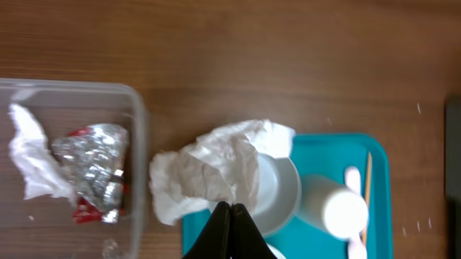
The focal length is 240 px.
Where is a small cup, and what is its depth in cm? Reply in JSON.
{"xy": [333, 208], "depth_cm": 26.3}
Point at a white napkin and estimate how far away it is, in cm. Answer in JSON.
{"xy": [37, 165], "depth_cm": 27.4}
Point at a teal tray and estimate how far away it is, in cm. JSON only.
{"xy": [325, 153], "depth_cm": 35.1}
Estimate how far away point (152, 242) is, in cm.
32.2
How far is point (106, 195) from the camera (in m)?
0.276
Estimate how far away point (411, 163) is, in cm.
37.0
